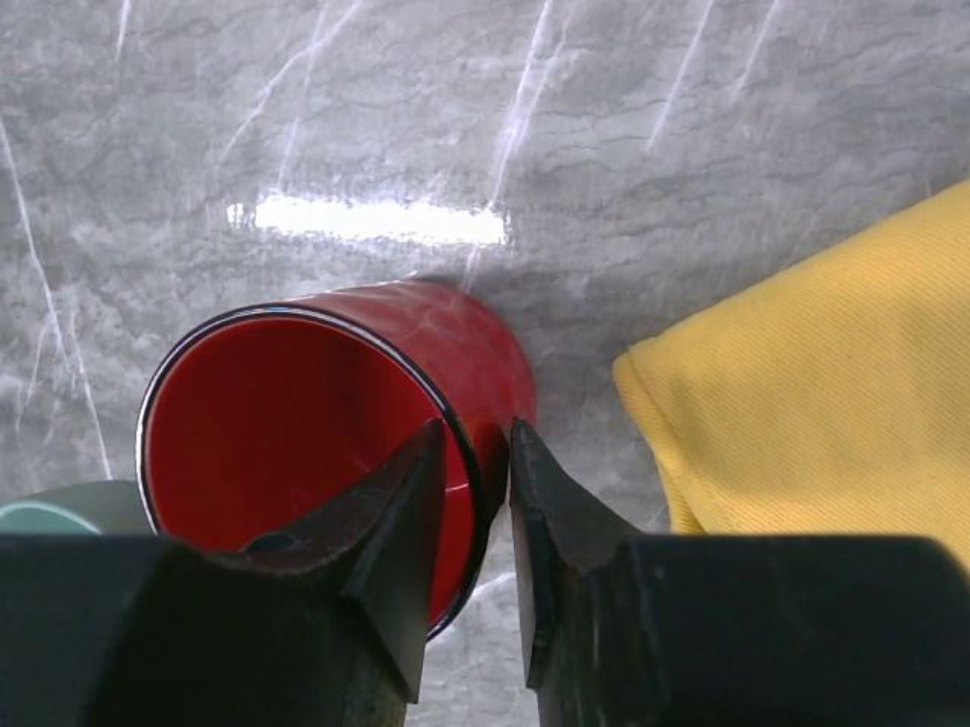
Question: In image coordinates, is the red mug at (288, 397) located right or left of the teal mug at (88, 508)?
Answer: Right

Question: In screen terms, is the teal mug at (88, 508) up or down from the red mug at (288, 397)?
Answer: Down

